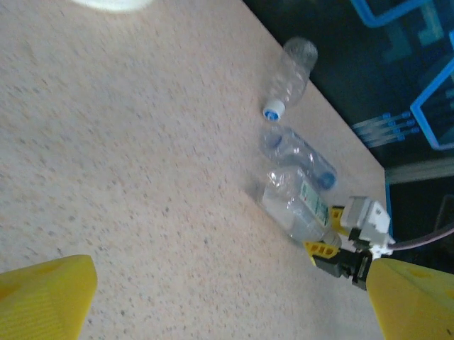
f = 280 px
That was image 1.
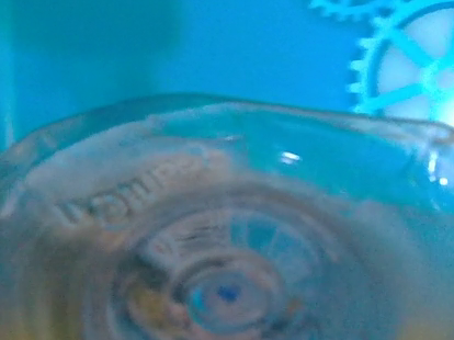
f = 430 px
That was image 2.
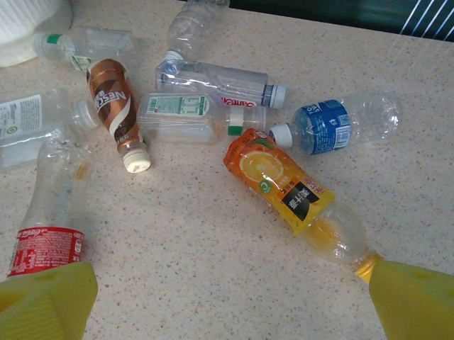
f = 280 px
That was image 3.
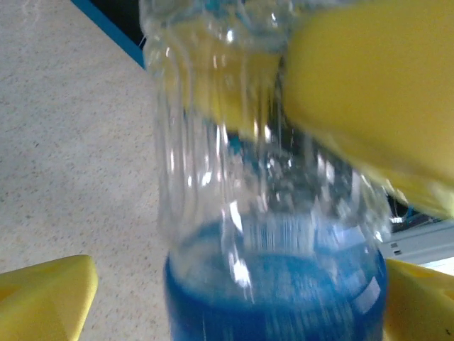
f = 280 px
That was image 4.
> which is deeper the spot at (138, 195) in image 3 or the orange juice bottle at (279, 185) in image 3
spot at (138, 195) in image 3
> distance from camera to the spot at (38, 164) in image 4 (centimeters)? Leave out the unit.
34.2
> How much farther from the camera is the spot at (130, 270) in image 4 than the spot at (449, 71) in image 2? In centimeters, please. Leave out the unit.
6.2
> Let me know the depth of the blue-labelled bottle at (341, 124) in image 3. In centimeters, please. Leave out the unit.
32.4
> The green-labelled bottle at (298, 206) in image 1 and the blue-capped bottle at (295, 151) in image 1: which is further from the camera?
blue-capped bottle
